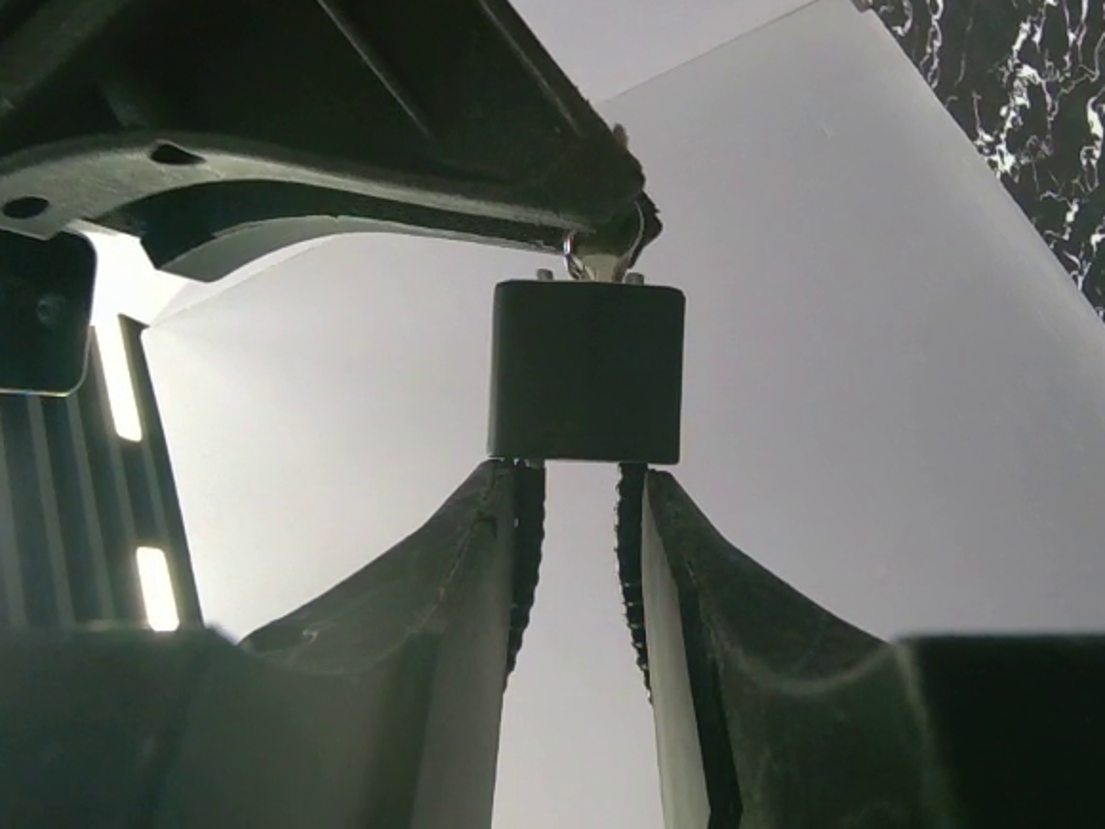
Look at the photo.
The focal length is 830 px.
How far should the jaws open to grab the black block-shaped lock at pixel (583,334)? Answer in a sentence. My estimate is 32 mm.
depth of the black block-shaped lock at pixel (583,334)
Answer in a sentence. Its depth is about 137 mm.
